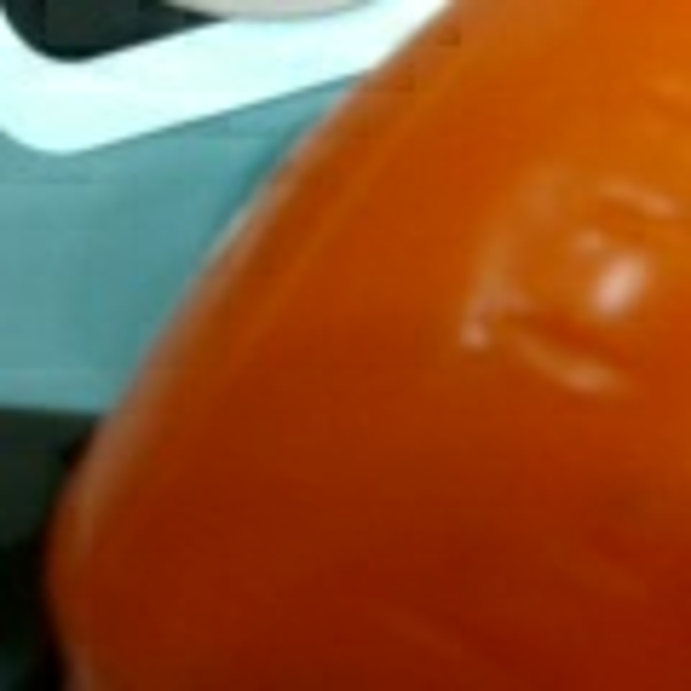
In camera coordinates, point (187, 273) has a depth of 27.5 cm.
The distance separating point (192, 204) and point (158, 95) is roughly 5.2 cm.
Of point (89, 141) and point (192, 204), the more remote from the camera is point (192, 204).
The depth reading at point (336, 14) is 19.7 cm.
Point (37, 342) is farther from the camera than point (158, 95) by 6.3 cm.
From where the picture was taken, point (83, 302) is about 27.4 cm away.
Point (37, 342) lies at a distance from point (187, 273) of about 5.3 cm.
